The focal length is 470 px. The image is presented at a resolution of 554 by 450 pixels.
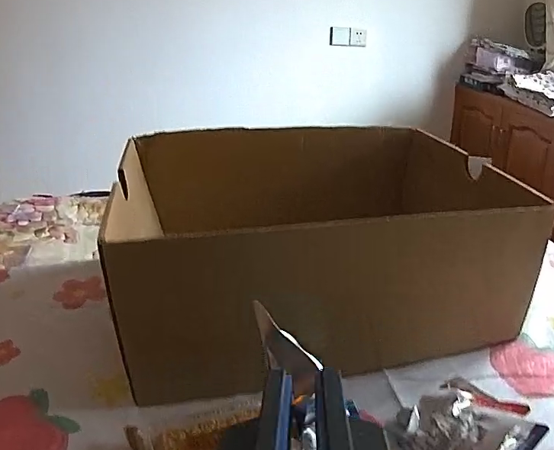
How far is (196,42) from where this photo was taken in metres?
1.85

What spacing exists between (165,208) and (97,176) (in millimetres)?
1695

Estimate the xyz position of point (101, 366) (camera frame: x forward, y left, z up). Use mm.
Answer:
(318, 131, -102)

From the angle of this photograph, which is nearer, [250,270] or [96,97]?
[250,270]

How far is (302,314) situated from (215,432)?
8.7 cm

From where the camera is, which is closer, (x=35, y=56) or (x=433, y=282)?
(x=433, y=282)

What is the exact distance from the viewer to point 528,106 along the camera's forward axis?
1.66 metres

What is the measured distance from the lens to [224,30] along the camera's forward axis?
1.85 meters

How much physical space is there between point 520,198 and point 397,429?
0.665 ft

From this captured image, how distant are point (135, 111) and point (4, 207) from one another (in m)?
0.92

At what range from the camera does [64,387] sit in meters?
0.29

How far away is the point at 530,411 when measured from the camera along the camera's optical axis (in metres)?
0.27

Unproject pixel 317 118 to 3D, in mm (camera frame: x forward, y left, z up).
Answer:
(2103, -182, 488)

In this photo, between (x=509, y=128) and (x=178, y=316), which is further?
(x=509, y=128)

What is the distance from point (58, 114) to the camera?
1.84m

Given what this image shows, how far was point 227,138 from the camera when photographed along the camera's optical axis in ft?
1.50

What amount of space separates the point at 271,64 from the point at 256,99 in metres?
0.17

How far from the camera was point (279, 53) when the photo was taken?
76.37 inches

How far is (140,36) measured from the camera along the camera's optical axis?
1.79m

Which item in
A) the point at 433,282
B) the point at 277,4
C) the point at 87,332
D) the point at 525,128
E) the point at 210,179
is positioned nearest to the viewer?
the point at 433,282

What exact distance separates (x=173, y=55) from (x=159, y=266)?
1812 millimetres

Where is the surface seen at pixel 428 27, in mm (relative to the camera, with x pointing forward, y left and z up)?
(1998, -697, 949)

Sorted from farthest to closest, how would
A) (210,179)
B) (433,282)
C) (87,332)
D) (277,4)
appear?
(277,4) > (210,179) > (87,332) > (433,282)
